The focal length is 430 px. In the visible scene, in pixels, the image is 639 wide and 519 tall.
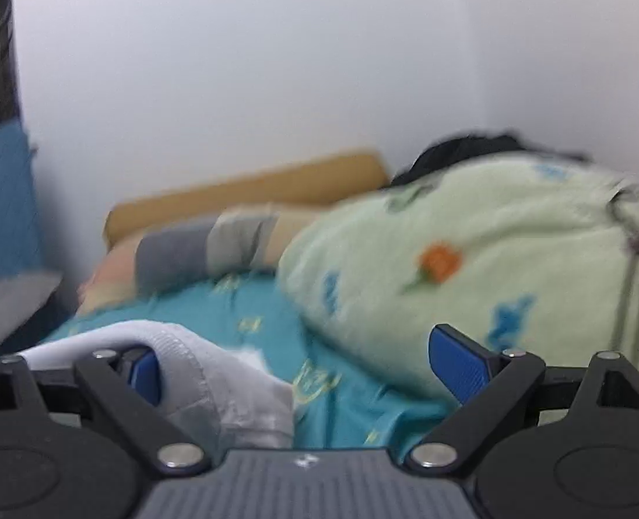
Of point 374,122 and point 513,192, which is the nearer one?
point 513,192

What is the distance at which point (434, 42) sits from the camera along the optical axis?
119.7 cm

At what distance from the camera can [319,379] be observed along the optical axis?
1.674 ft

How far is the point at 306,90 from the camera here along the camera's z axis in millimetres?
1225

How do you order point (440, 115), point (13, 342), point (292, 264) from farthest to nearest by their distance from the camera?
1. point (440, 115)
2. point (13, 342)
3. point (292, 264)

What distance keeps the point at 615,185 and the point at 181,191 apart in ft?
3.621

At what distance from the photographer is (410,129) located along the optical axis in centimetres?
126.6

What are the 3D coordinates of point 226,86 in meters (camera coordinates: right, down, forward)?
(-0.280, -0.517, 1.210)

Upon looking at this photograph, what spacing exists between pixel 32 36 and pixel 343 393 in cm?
151.5

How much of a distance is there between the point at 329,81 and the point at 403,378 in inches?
40.93

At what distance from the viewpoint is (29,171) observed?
1.068 meters

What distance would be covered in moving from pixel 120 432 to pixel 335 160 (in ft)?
3.967

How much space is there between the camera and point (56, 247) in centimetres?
131.7

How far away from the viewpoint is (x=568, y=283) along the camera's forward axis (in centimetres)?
29.1

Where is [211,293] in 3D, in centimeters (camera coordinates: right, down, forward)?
(-21.2, 6.9, 84.1)

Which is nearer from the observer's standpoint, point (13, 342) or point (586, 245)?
point (586, 245)

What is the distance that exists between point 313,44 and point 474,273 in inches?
42.15

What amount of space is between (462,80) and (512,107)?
9.07 inches

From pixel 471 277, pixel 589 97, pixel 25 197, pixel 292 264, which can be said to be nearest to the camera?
pixel 471 277

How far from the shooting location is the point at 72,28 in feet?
3.689

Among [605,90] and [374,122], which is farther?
[374,122]

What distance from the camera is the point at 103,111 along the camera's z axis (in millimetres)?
1208

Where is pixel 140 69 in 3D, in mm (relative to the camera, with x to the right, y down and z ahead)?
(-560, -588, 1180)
